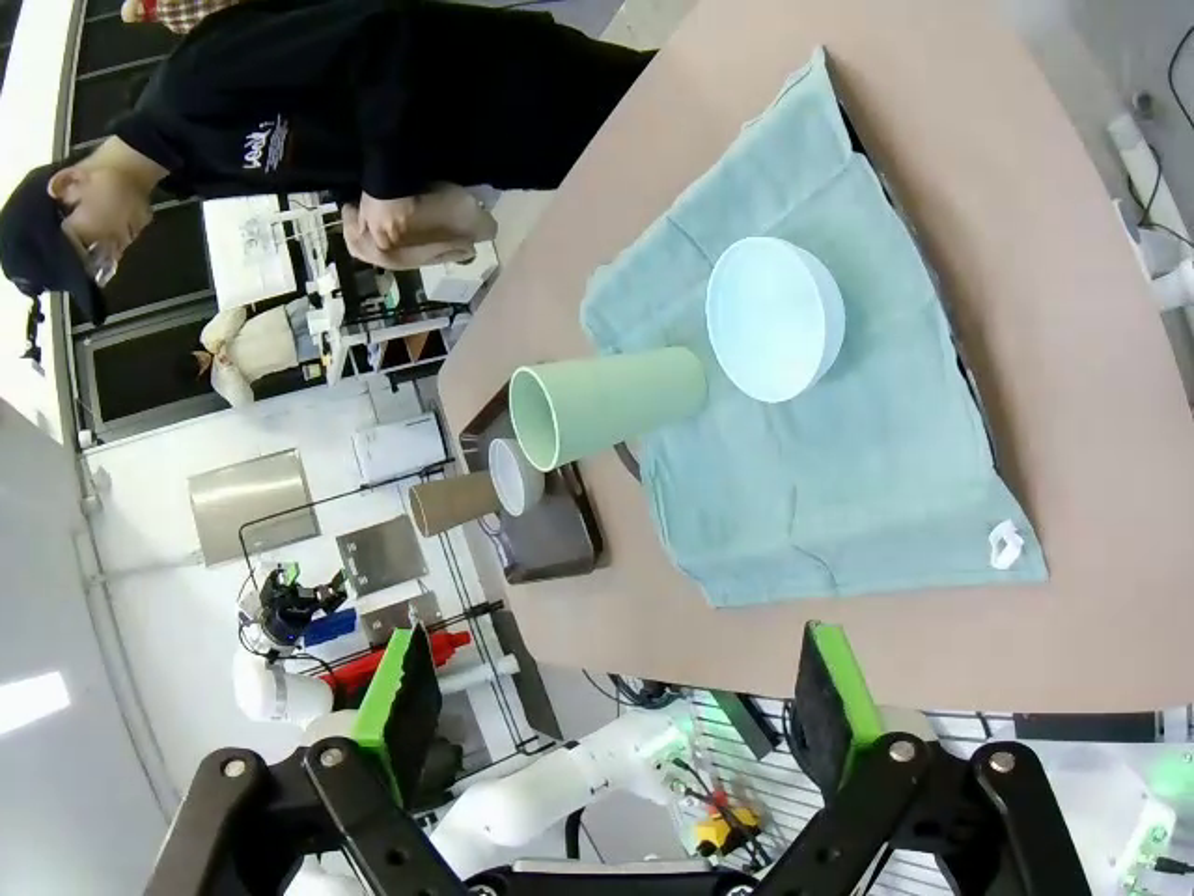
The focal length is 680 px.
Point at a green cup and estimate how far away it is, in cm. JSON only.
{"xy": [607, 409], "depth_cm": 53.9}
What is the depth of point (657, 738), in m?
1.095
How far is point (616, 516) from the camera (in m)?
0.824
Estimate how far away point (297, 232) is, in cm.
376.1
